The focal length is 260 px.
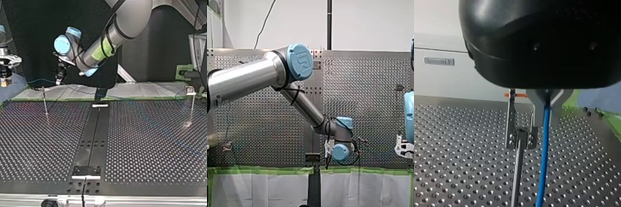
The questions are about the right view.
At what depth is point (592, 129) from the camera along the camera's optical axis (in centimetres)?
56.3

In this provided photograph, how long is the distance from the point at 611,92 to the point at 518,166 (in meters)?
0.696

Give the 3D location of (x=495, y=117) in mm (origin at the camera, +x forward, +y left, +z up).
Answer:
(578, 48, -31)

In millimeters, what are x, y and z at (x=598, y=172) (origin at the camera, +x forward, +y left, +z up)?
(416, -130, -110)

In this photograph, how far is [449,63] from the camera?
3.581 feet

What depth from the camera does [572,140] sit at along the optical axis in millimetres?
507

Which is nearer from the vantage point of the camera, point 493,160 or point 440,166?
point 440,166

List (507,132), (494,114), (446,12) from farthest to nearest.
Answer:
(446,12)
(494,114)
(507,132)

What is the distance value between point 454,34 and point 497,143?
969 millimetres

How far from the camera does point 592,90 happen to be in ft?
2.968

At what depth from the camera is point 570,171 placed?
1.363 ft

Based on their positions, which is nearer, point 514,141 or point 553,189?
point 514,141

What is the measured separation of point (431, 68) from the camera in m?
1.097

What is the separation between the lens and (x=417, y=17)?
50.39 inches

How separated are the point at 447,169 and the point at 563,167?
183mm

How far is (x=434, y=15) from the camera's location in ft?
4.194

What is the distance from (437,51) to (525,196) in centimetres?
86.2

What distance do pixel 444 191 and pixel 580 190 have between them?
0.190 m

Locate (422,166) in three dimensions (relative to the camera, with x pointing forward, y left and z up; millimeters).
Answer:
(393, 142, -94)

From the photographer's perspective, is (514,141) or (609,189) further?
(609,189)

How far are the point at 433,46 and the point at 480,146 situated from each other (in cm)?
74.4

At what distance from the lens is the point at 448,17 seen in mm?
1284

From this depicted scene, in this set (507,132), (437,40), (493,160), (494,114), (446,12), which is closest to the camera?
(507,132)
